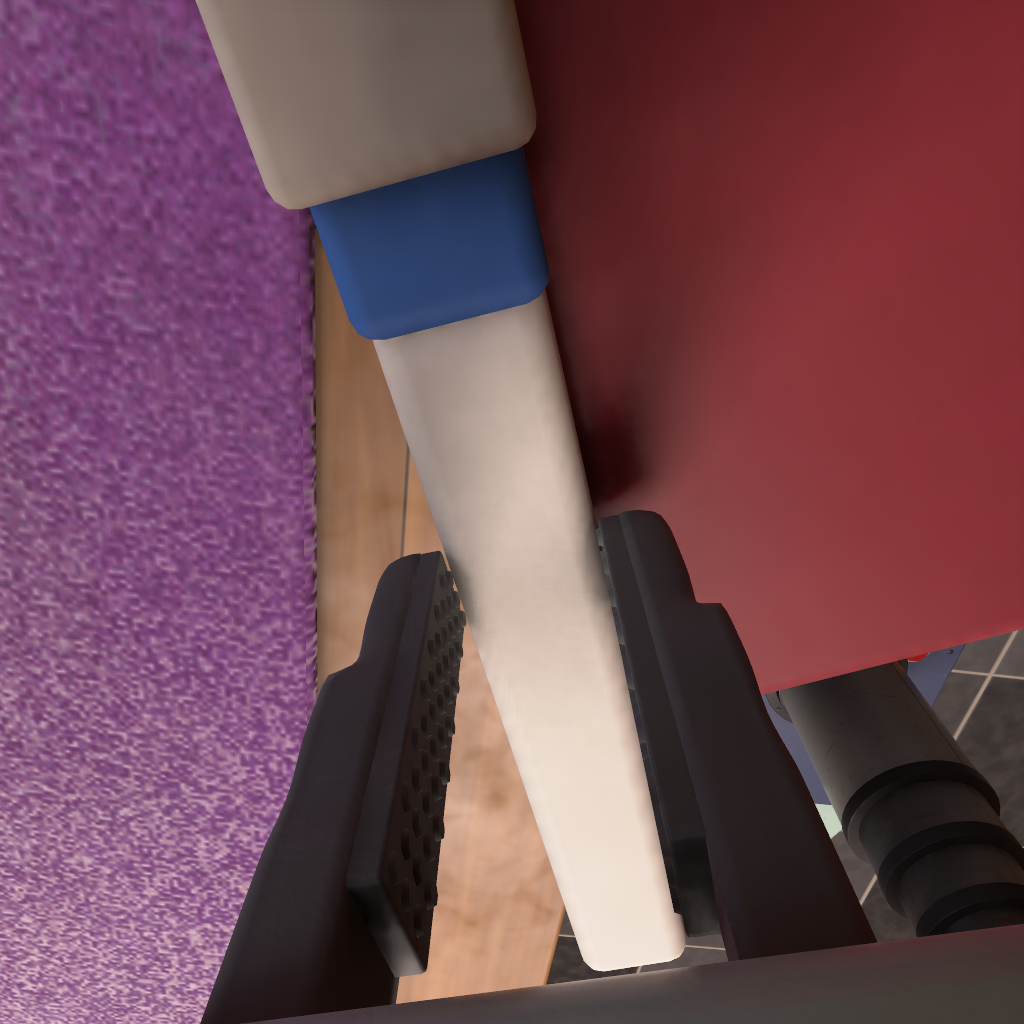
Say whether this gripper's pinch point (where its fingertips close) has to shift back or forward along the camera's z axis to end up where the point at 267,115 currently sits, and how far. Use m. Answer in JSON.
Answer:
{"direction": "back", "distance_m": 0.060}

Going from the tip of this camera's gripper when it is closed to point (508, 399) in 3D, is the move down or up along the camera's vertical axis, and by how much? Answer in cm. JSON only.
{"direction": "up", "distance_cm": 1.9}

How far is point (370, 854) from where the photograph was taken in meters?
0.067

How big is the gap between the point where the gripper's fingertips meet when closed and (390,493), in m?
0.163

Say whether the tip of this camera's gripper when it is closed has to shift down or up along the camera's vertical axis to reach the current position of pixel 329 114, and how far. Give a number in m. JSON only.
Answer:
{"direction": "up", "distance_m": 0.045}

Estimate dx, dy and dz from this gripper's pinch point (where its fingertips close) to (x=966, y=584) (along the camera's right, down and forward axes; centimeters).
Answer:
(8.9, 1.2, 0.7)

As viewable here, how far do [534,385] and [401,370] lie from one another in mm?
19

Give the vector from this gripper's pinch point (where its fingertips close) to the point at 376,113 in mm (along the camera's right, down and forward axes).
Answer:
(-17, -45, -60)

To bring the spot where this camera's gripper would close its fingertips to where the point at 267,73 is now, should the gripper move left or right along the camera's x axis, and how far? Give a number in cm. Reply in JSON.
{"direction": "left", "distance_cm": 2.8}

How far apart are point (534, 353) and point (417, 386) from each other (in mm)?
17

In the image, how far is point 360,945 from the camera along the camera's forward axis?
0.065 meters

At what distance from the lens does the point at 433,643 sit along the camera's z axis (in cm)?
9.8

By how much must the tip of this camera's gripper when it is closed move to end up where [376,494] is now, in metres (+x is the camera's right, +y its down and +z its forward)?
(-0.059, -0.010, 0.154)

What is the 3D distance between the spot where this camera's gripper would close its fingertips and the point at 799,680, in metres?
0.070

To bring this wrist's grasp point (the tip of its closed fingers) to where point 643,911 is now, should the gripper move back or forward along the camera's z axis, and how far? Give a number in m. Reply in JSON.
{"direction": "forward", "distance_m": 0.023}

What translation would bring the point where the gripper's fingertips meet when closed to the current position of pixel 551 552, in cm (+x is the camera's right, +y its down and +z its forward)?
(0.3, 0.4, -2.1)

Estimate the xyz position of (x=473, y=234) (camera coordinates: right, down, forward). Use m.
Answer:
(-0.005, -0.035, 0.087)

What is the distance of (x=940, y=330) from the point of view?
11.6 centimetres

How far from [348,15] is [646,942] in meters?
0.182

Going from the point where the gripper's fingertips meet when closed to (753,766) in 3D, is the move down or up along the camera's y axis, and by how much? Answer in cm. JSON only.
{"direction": "down", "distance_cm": 2.1}
